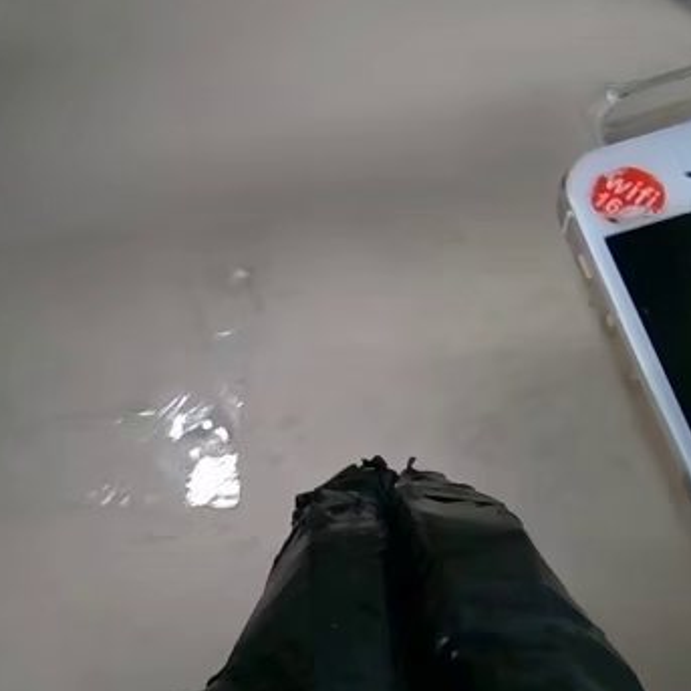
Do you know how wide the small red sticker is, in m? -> 0.011 metres
